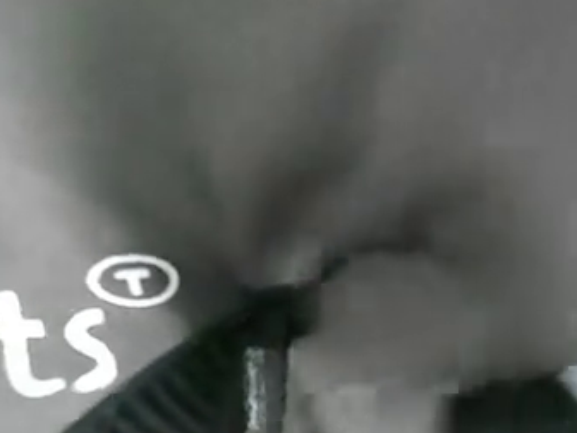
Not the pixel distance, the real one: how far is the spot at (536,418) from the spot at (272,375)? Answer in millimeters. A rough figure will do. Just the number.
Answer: 38
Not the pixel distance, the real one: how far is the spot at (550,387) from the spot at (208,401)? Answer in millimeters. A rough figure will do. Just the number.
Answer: 49
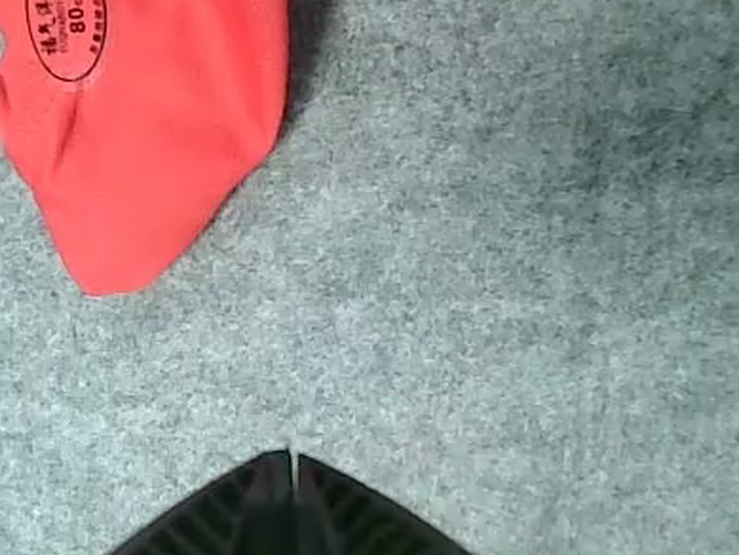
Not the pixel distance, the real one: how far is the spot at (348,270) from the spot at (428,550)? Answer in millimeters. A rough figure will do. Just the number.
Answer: 127
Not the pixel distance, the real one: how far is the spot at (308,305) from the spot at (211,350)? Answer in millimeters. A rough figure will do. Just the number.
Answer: 31
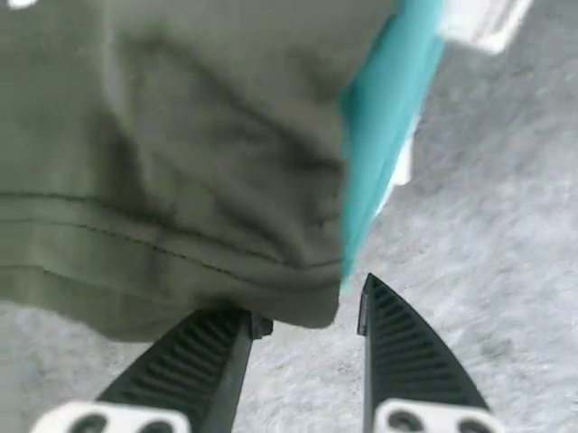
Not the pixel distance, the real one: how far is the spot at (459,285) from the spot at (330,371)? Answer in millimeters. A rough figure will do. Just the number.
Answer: 68
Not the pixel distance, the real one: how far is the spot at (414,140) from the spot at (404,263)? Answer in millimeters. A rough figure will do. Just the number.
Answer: 49
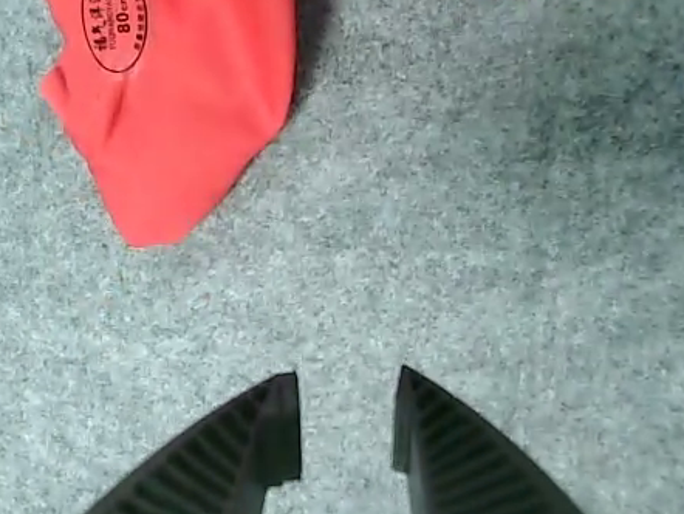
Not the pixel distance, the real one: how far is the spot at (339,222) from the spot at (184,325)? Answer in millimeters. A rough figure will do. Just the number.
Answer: 67
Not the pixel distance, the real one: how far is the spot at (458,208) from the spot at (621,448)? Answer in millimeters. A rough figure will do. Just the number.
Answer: 90
